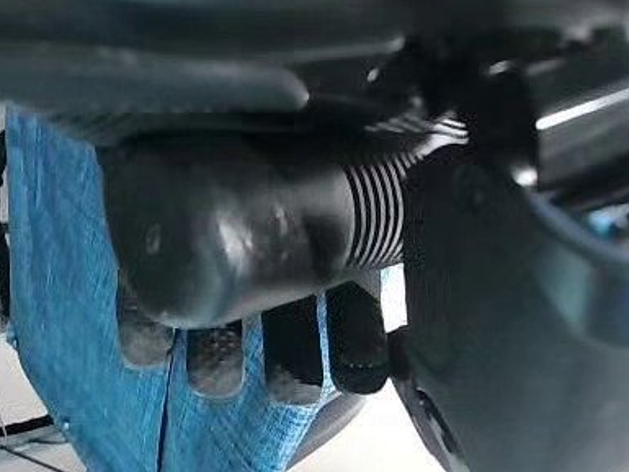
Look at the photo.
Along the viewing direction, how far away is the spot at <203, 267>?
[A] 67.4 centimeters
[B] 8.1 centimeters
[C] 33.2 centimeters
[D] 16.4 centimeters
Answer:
B
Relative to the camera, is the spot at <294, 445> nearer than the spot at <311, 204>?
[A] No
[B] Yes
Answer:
A
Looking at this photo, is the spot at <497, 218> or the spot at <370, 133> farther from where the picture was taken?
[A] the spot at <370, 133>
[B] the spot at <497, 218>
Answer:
A
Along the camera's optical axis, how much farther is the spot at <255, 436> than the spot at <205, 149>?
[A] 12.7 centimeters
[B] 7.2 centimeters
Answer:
A
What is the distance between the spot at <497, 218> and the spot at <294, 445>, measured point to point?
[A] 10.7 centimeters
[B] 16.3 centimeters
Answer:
B
